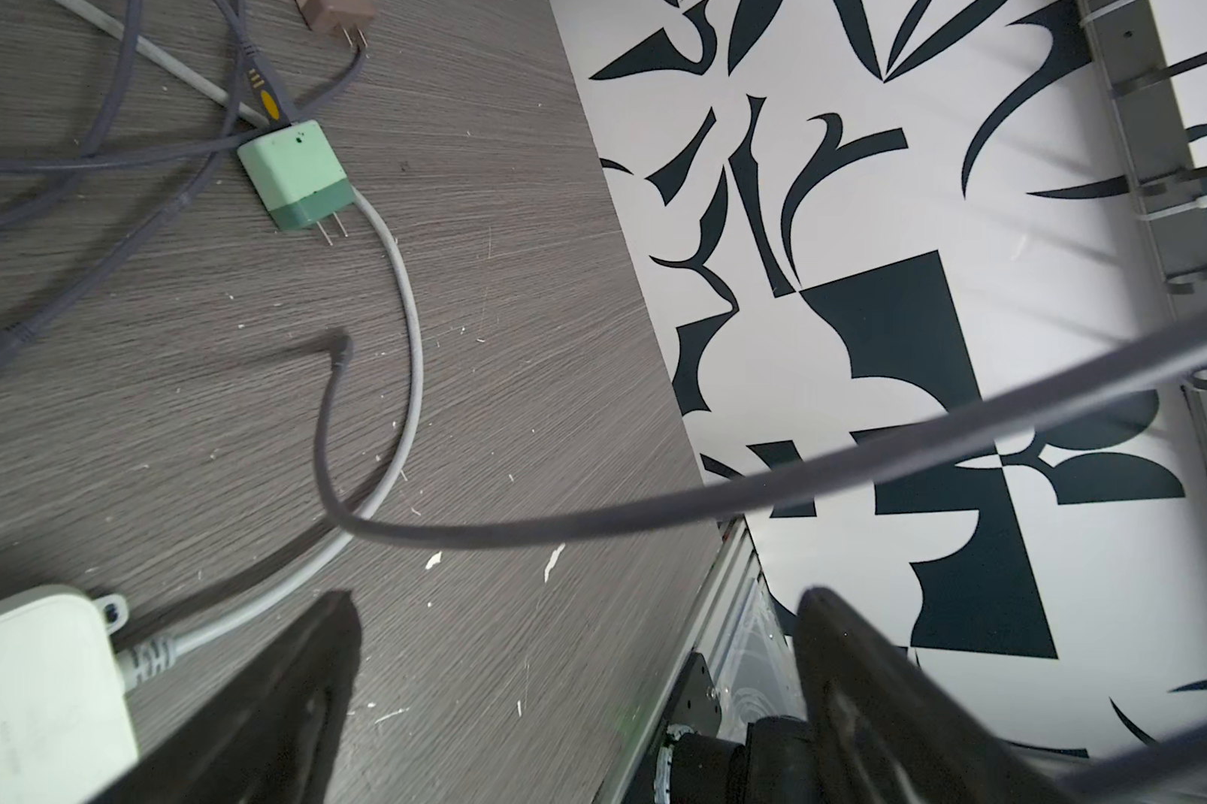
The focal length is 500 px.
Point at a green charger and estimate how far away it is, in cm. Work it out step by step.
Location: (290, 160)
Edges: (259, 195), (335, 154)
Size in pixels = √((335 - 259)² + (195 - 154)²) = 86 px
Real size ≈ 4.4 cm
Depth = focal length · real size / size in pixels = 500 · 4.4 / 86 = 25.6 cm
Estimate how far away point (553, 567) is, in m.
0.393
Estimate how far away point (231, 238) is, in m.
0.259
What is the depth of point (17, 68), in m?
0.207
